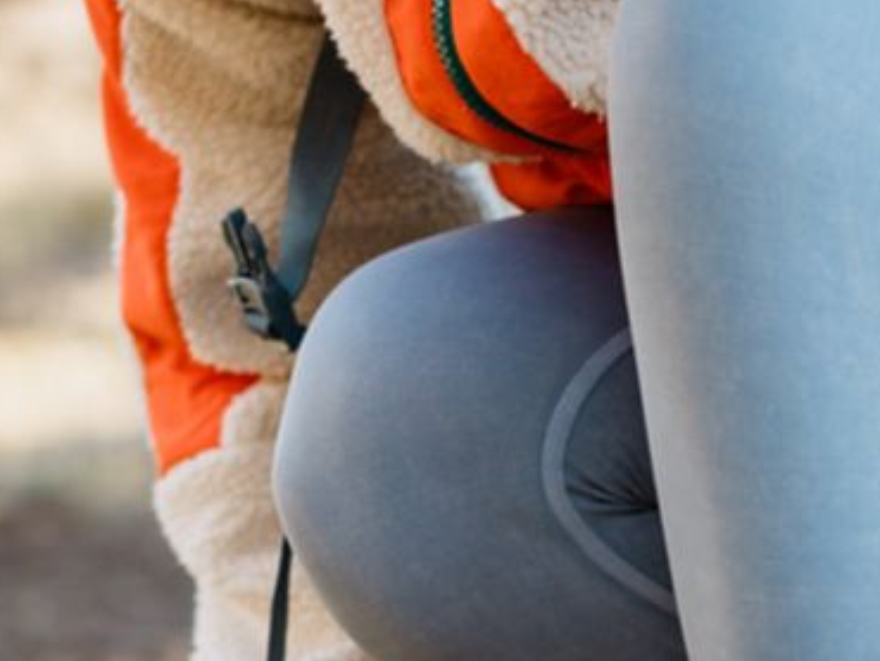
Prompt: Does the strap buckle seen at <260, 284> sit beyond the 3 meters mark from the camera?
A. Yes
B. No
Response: B.

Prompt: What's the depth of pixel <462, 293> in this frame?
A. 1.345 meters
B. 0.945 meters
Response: A.

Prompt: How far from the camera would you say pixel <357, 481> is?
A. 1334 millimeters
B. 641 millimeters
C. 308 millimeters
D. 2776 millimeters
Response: A.

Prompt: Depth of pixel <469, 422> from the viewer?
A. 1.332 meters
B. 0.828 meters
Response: A.

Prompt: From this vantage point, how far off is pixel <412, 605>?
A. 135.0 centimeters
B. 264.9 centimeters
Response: A.

